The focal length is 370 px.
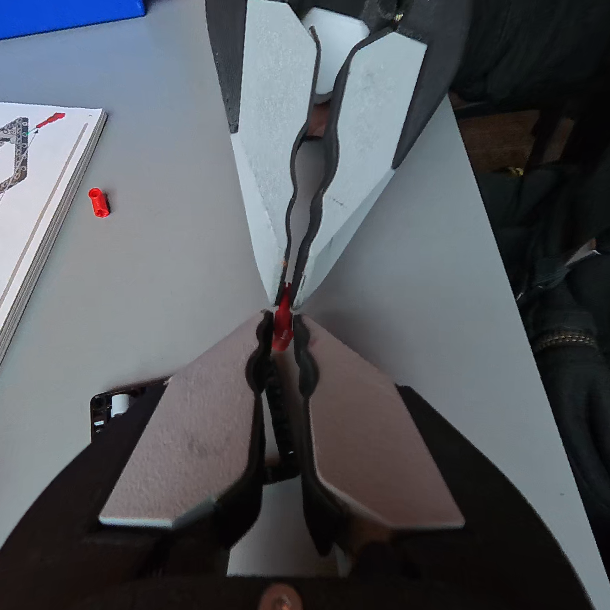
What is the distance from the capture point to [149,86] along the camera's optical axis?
27.2 cm

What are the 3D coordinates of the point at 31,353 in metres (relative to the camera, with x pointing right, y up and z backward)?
(-0.141, -0.026, -0.180)

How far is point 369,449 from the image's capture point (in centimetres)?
7.6

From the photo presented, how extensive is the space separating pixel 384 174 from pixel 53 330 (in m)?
0.177

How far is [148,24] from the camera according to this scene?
30.5 centimetres

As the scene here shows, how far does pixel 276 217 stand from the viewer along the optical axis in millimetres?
141

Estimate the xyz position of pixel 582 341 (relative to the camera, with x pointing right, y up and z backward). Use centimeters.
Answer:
(12.8, -1.9, -17.8)

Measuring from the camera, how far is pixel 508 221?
33.7 cm

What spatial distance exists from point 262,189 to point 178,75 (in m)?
0.195

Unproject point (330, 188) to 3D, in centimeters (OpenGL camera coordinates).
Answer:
(0.9, 4.2, -14.3)

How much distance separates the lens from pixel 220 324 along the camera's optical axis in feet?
0.617

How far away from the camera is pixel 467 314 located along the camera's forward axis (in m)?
0.193

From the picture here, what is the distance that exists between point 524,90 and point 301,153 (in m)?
0.154

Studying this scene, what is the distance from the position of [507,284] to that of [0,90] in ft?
1.169

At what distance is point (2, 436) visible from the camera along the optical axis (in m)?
0.159

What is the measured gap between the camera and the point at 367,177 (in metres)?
0.144

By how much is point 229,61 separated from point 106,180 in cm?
13.9
